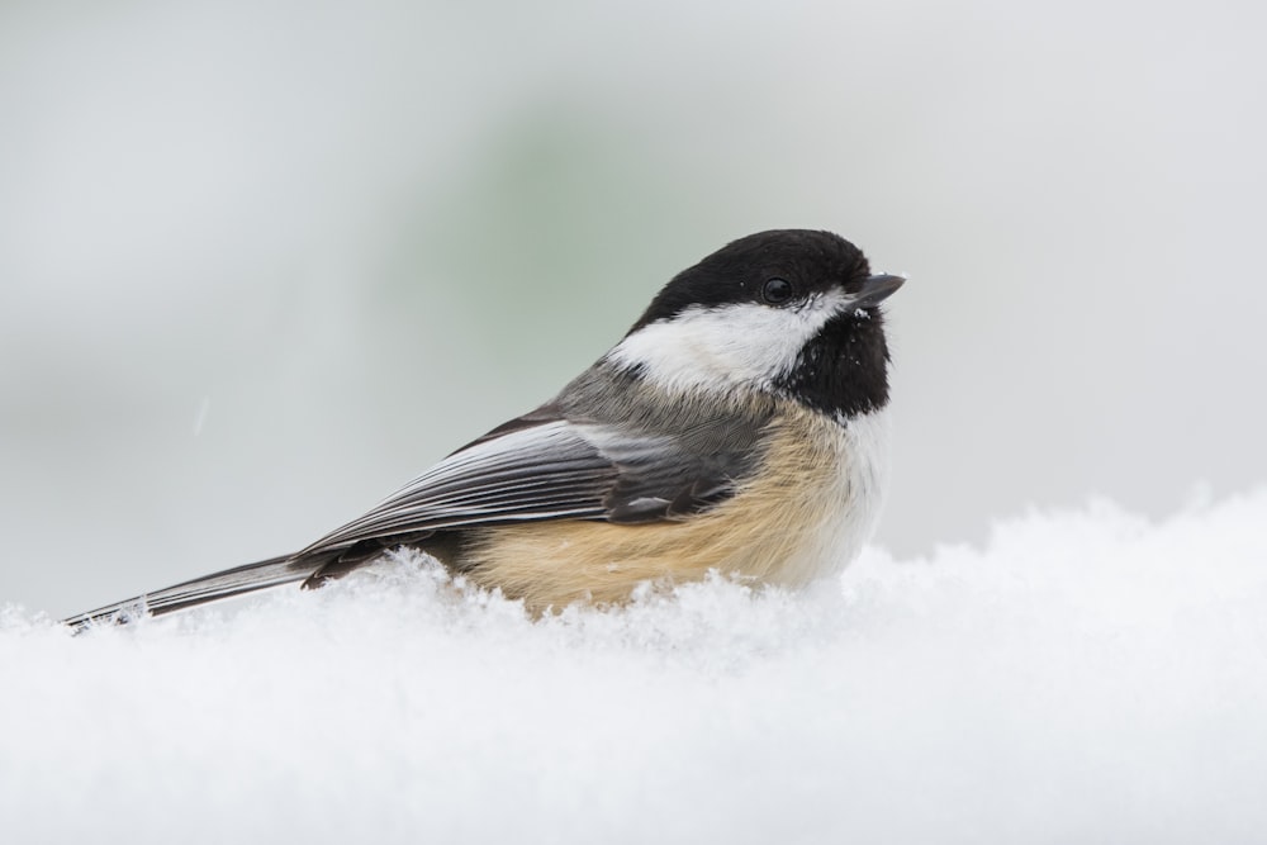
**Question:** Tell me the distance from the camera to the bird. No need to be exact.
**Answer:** 25 centimetres.

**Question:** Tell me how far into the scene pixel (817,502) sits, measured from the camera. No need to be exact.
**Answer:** 24 centimetres.

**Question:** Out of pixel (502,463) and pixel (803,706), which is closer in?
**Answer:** Pixel (803,706).

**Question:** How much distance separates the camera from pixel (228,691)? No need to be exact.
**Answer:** 18 centimetres.

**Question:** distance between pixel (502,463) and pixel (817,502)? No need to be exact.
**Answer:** 4 centimetres.

